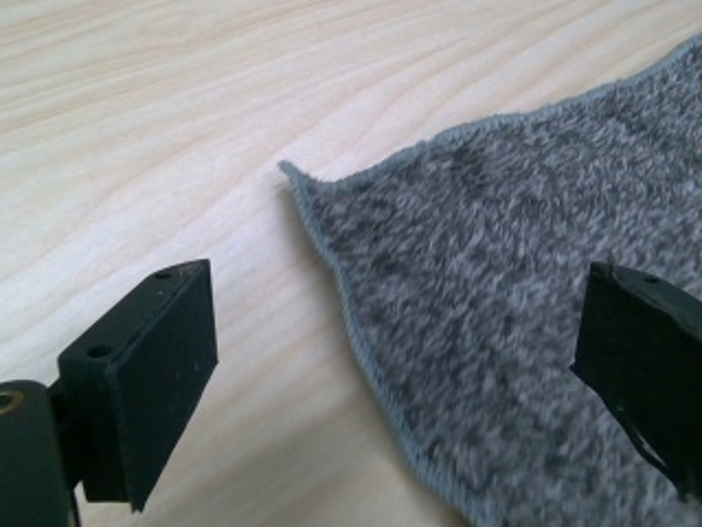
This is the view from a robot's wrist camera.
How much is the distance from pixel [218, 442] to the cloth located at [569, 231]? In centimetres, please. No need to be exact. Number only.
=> 13
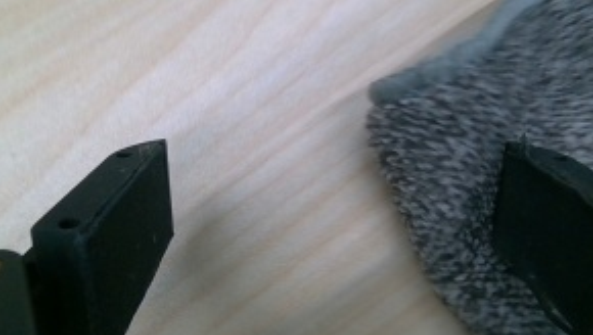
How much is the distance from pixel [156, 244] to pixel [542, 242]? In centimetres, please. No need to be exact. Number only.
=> 7
